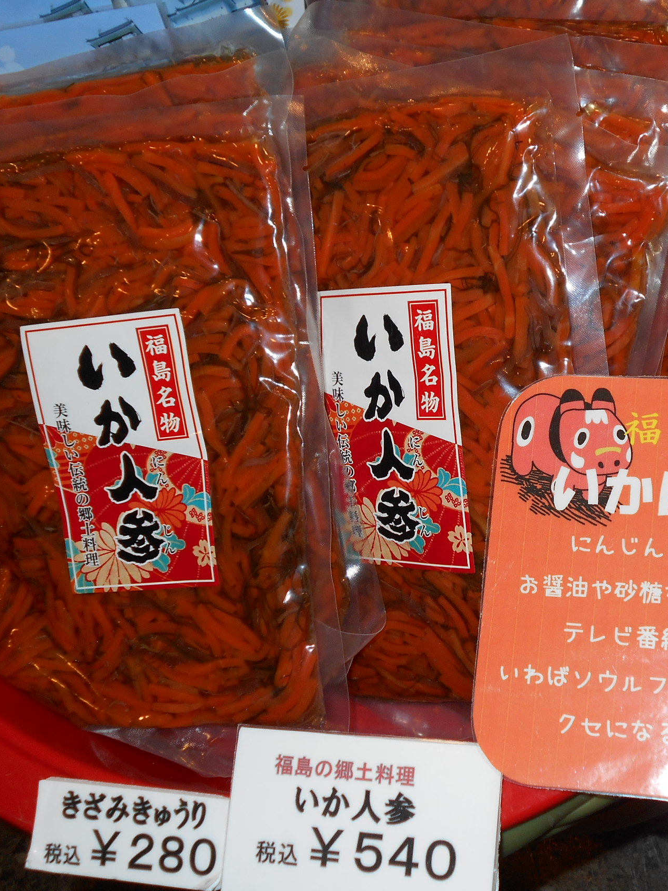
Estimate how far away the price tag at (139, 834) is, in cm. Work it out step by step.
Endpoints: (33, 823), (224, 845)
True span ≈ 7.4 cm
Span in pixels = √((224 - 33)² + (845 - 823)²) = 192 px
Focal length ≈ 1270 px
Distance from the camera = focal length × true span / span in pixels = 1270 × 7.4 / 192 = 48.9 cm
